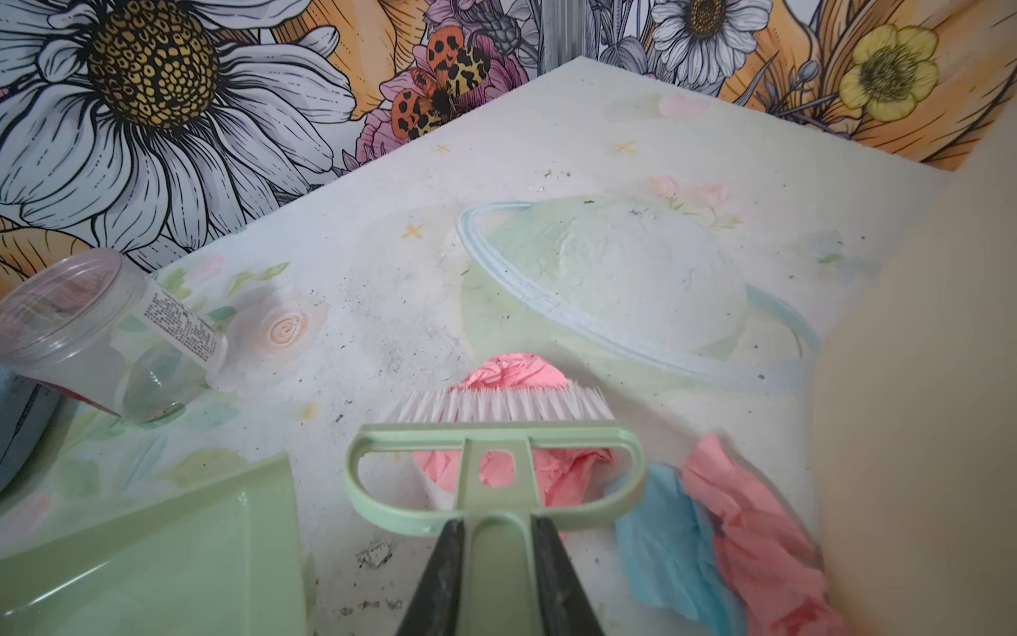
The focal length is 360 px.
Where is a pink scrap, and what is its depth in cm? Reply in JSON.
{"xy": [760, 546], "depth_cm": 13.7}
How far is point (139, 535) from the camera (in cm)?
12.5
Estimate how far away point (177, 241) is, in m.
0.393
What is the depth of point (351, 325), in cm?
27.5
